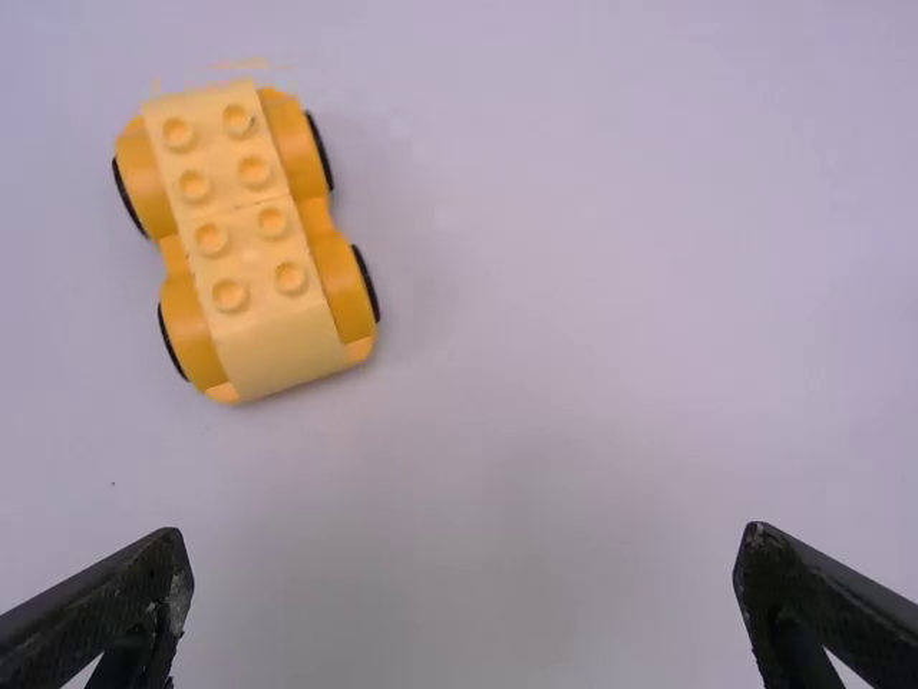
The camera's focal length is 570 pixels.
> how much do we translate the arm in the plane perpendicular to the gripper's axis to target the yellow toy car
I need it in centimetres. Round it.
Left 6 cm, up 3 cm.
> Can you tell how far the yellow toy car is from the camera, in centimetres? Round it.
15 cm.
